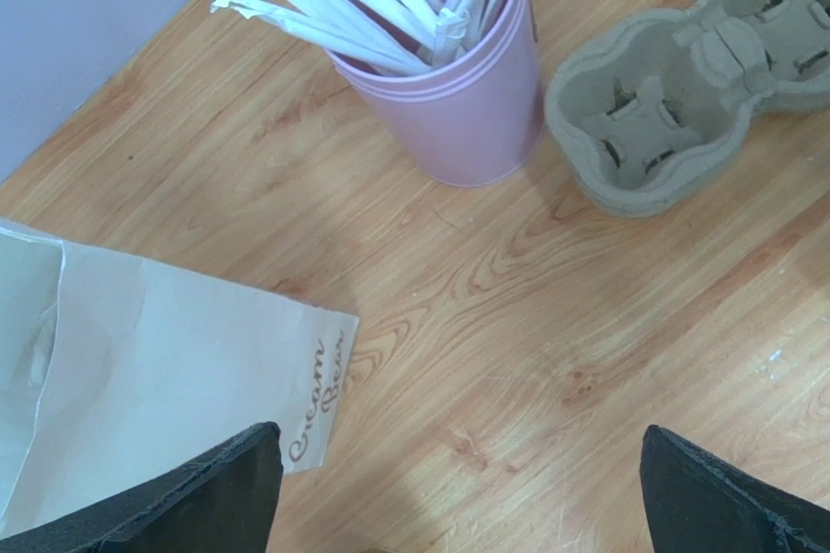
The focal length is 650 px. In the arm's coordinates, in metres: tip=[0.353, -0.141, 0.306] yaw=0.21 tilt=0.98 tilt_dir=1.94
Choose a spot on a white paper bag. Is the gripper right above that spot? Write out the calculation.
White paper bag: pixel (118, 387)
Where the gripper would land: (558, 429)
Gap right in the picture ≈ -0.148 m
Gap up in the picture ≈ 0.016 m
Picture right, in the arm's axes = (cos(yaw), sin(yaw)) = (cos(0.21), sin(0.21)) = (0.978, 0.208)
Picture up, in the arm's axes = (-sin(yaw), cos(yaw)) = (-0.208, 0.978)
Move = gap right * picture right + gap up * picture up = -0.148 * (0.978, 0.208) + 0.016 * (-0.208, 0.978) = (-0.148, -0.015) m
Goal = tip + move = (0.353, -0.141) + (-0.148, -0.015) = (0.205, -0.156) m
Distance to move = sqrt((-0.148)^2 + (-0.015)^2) = 0.149 m
Lined up (within 0.02 m)? 0.149 >= 0.02, so no
